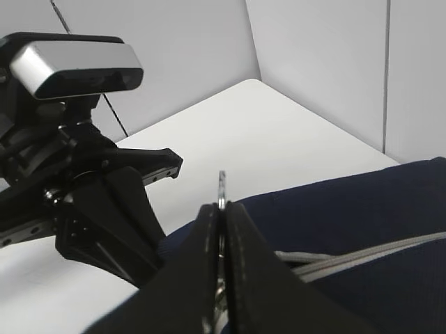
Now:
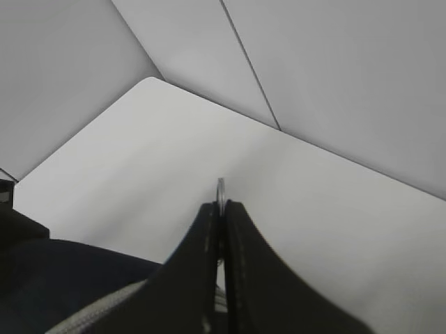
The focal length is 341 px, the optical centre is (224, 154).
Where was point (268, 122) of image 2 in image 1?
[373, 144]
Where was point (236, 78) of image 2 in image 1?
[359, 103]
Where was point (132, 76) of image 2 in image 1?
[238, 74]
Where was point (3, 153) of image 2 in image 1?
[124, 109]
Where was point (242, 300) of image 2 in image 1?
on the gripper
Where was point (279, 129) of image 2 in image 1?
[383, 152]
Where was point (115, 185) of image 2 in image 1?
[224, 160]
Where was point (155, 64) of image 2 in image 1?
[260, 69]
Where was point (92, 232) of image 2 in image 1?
[205, 191]
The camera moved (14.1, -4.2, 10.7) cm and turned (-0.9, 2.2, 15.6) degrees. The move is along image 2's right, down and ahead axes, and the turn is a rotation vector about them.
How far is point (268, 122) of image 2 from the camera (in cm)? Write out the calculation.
Same point in image 1: (373, 144)
Lens distortion: small
Without the rotation = (373, 144) rotated by (0.9, -2.2, -15.6) degrees = (349, 101)
Shift in x = 349 - 268 = 81 px
Pixels from centre = 349 - 224 = 125 px
Depth = (focal length × move right - pixels from centre × move ahead) / shift = (341 × 14.1 - 125 × 10.7) / 81 = (4808.1 - 1337.5) / 81 = 3470.6 / 81 = 42.8 cm
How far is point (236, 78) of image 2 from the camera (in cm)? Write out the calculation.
Same point in image 1: (359, 103)
Lens distortion: small
Without the rotation = (359, 103) rotated by (0.9, -2.2, -15.6) degrees = (326, 66)
Shift in x = 326 - 236 = 90 px
Pixels from centre = 326 - 224 = 102 px
Depth = (focal length × move right - pixels from centre × move ahead) / shift = (341 × 14.1 - 102 × 10.7) / 90 = (4808.1 - 1091.4) / 90 = 3716.7 / 90 = 41.3 cm
